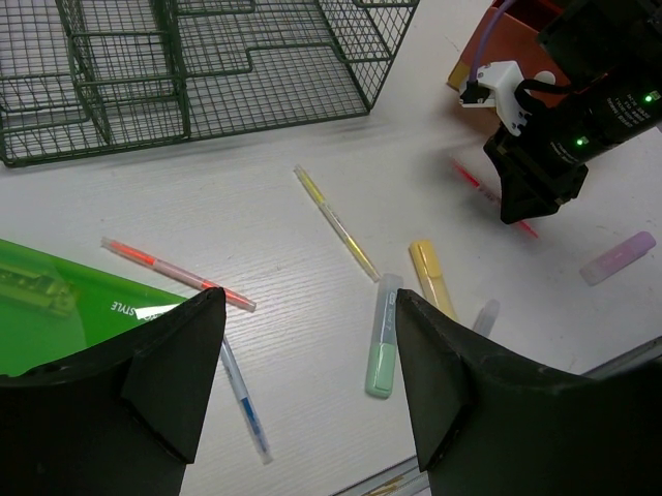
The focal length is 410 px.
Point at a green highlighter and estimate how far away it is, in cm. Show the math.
Position in the image: (383, 346)
Endpoints: (377, 396), (393, 275)
Size in the image = sqrt((393 - 377)**2 + (396 - 275)**2) = 122 px
Physical size ~ 11.9 cm
Depth = focal length * physical size / size in the image = 410 * 11.9 / 122 = 40.0 cm
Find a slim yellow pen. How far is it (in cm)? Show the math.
Position in the image: (302, 175)
Endpoints: (296, 167), (378, 280)
Size in the image = sqrt((378 - 296)**2 + (280 - 167)**2) = 140 px
Physical size ~ 15.3 cm
Depth = focal length * physical size / size in the image = 410 * 15.3 / 140 = 44.8 cm
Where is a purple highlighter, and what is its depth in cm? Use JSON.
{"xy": [633, 248], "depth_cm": 49.4}
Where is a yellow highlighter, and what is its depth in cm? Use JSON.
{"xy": [426, 262], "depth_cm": 42.1}
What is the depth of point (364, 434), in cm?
35.3
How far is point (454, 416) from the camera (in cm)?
7.9
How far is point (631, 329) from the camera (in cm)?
46.0
